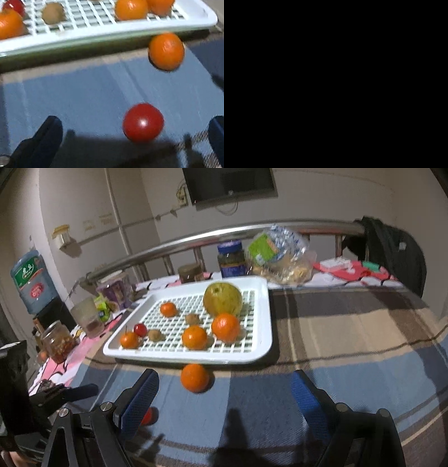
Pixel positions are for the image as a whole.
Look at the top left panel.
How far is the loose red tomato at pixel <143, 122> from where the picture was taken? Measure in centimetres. 14.3 cm.
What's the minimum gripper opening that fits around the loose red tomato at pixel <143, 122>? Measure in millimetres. 29 mm.
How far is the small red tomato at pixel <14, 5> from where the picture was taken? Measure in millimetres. 198 mm.
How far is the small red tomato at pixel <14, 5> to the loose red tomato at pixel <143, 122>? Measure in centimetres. 18.4 cm.
